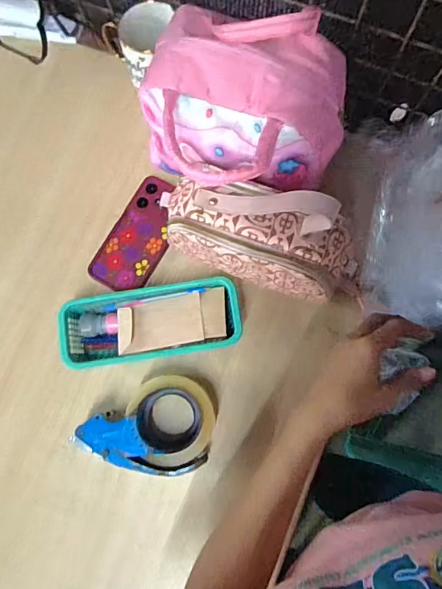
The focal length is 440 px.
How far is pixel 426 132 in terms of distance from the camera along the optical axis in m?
0.561

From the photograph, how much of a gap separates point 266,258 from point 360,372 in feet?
0.470

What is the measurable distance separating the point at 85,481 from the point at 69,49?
63.6cm

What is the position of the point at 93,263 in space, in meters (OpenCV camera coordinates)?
(-0.179, -0.043, 0.614)

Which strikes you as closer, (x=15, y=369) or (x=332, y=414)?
(x=332, y=414)

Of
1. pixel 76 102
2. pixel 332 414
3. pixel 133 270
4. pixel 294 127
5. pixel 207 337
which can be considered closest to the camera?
pixel 332 414

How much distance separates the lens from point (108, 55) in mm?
670

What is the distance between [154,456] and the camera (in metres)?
0.522

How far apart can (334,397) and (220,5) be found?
481 millimetres

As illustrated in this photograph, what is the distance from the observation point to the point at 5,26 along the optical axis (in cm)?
69.6

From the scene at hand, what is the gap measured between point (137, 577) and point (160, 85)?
0.588 meters

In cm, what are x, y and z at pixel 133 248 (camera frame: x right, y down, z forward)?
(-12.2, -6.3, 61.1)

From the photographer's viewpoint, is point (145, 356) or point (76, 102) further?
point (76, 102)

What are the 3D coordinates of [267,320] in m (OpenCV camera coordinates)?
(0.064, 0.035, 0.597)

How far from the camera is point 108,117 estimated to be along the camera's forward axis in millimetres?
666

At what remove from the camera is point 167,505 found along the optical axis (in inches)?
22.08

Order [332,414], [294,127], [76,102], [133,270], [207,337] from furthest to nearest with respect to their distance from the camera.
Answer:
[76,102] → [133,270] → [207,337] → [294,127] → [332,414]

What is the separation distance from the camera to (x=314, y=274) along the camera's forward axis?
1.498ft

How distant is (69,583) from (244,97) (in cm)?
62.7

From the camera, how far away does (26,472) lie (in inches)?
23.05

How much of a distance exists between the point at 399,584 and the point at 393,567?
12 millimetres

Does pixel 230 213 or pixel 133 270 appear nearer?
pixel 230 213

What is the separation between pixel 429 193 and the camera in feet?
1.726
